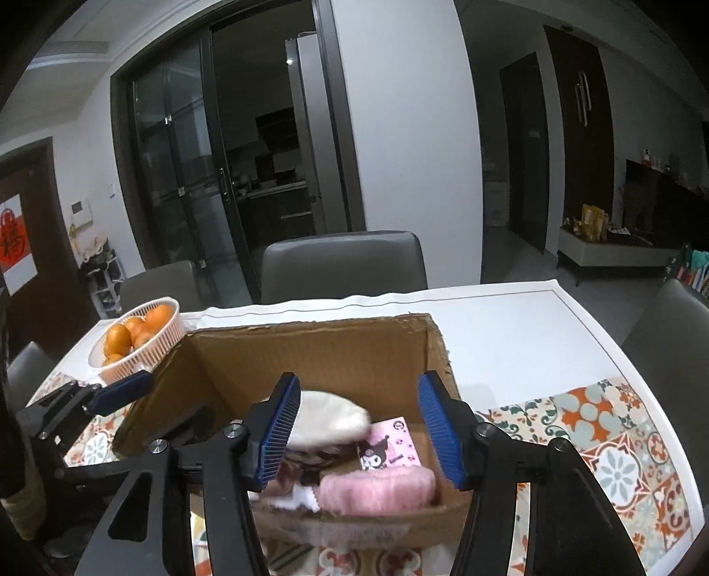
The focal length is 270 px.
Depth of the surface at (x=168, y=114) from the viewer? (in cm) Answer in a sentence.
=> Measured from the camera, the surface at (x=168, y=114) is 104.1 cm away.
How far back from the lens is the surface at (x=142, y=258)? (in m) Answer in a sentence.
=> From the viewpoint of this photo, the surface at (x=142, y=258) is 1.436 m away.
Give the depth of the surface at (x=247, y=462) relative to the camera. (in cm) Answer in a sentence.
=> From the viewpoint of this photo, the surface at (x=247, y=462) is 6.5 cm away.
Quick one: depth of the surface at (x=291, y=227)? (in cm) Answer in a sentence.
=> The depth of the surface at (x=291, y=227) is 319.1 cm.
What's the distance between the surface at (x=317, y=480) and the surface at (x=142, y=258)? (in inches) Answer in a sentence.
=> Measured point to point, the surface at (x=317, y=480) and the surface at (x=142, y=258) are 77.2 in apart.
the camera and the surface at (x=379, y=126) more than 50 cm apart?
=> yes
